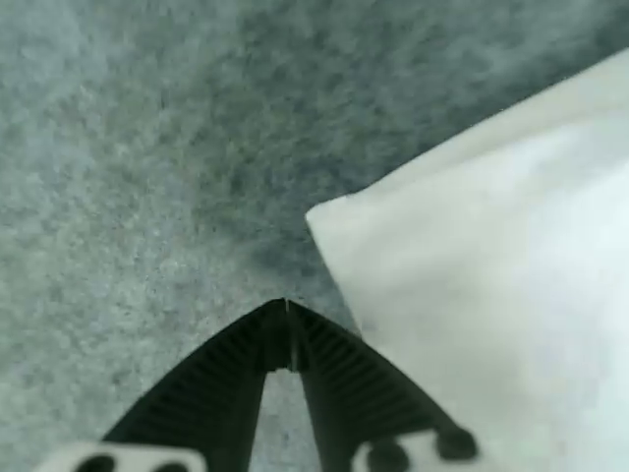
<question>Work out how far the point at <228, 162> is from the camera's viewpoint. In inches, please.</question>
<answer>5 in</answer>
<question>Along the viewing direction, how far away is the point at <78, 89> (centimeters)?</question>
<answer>13 cm</answer>
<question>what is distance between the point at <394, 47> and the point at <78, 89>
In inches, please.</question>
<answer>3 in</answer>
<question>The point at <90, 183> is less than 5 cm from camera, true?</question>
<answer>no</answer>
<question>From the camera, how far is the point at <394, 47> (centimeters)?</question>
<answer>12 cm</answer>
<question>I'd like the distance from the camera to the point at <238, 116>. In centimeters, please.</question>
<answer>13 cm</answer>
